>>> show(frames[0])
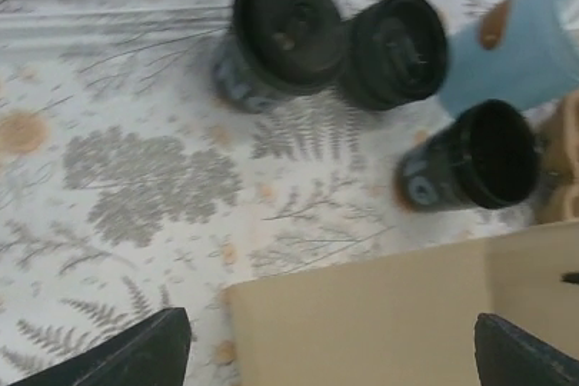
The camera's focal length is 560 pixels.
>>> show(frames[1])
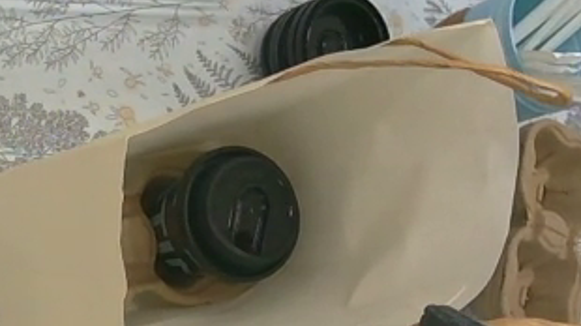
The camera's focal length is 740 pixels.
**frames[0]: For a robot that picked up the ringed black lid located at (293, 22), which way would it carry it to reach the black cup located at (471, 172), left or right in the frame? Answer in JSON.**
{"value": "right"}

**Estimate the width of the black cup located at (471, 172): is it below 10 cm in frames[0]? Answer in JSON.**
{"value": true}

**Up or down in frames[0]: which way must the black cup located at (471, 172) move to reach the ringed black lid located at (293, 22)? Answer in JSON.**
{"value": "up"}

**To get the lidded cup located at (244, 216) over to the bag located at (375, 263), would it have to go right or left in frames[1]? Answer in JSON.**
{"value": "right"}

